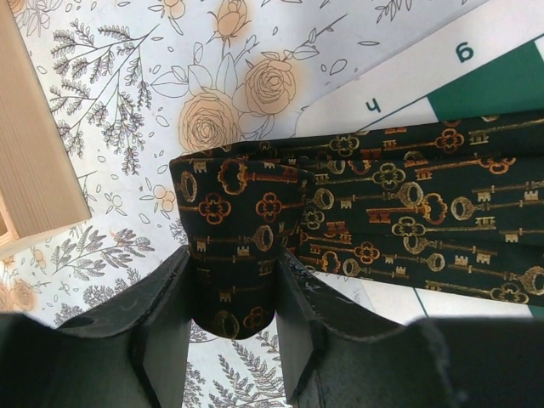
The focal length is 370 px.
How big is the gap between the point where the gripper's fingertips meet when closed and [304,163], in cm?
5.5

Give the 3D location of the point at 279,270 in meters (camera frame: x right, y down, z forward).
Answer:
(0.002, 0.022, 0.123)

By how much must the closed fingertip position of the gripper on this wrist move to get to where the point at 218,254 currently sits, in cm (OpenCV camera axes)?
(-0.2, -0.4, -2.8)

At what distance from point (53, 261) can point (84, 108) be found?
0.413 ft

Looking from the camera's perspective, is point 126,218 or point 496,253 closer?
point 496,253

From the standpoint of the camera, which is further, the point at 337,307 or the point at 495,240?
the point at 495,240

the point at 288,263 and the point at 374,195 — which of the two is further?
the point at 374,195

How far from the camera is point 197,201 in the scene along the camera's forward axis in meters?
0.120

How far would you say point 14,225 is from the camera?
195 millimetres

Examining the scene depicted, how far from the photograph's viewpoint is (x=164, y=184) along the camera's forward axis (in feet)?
0.703

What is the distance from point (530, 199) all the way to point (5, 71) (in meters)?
0.285

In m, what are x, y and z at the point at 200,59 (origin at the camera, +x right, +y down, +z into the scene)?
(-0.038, -0.076, 0.190)

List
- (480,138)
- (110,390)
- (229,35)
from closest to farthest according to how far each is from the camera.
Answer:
(110,390) → (480,138) → (229,35)

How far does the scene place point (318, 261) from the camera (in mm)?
182

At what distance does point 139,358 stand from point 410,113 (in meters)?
0.141

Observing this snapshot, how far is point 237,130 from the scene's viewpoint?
18.9 cm

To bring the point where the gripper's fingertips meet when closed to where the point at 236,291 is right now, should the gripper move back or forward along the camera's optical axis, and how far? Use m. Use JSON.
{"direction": "back", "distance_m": 0.026}

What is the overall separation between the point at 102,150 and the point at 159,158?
0.153 ft

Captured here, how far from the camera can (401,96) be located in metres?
0.158

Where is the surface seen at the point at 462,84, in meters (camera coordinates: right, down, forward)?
(0.074, -0.047, 0.149)

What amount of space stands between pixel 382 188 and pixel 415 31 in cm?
6.4

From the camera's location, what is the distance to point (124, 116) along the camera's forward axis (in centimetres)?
21.6

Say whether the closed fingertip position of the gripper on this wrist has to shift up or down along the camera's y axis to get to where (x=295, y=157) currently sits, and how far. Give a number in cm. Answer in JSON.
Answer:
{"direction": "up", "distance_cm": 4.2}

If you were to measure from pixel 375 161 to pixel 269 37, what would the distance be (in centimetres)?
7.8

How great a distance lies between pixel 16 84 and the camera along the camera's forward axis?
0.222 meters

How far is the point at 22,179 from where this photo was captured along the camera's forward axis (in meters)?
0.207

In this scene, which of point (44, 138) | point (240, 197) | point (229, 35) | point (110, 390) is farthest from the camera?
point (44, 138)
